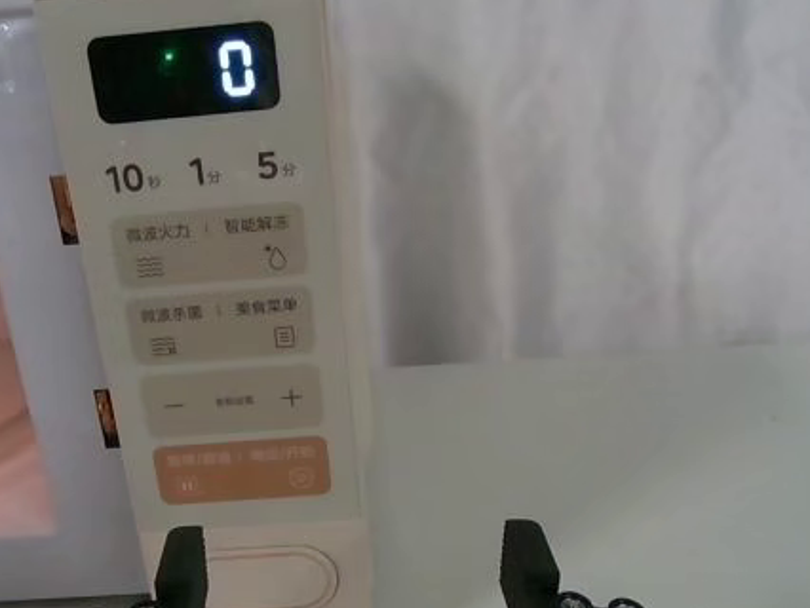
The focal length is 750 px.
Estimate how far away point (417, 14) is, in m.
0.524
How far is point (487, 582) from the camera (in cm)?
31.8
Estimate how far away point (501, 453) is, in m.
0.407
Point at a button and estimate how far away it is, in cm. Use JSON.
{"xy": [229, 244], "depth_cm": 22.7}
